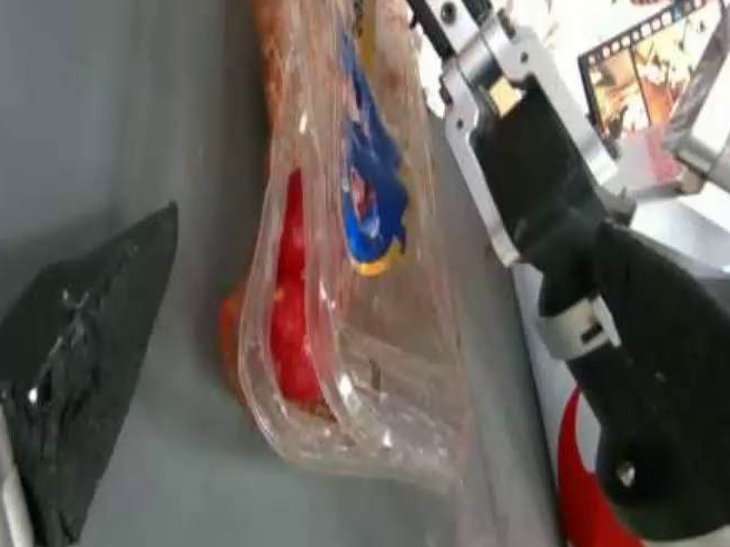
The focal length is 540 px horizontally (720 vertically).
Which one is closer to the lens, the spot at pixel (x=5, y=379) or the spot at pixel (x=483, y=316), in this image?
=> the spot at pixel (x=5, y=379)
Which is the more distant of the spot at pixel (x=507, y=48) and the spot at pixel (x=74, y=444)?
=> the spot at pixel (x=507, y=48)
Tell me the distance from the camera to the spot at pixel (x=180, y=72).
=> 6.1 inches
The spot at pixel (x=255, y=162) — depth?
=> 7.1 inches
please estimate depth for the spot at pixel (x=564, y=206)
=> 6.2 inches
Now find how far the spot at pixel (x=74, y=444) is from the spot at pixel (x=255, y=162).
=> 4.2 inches
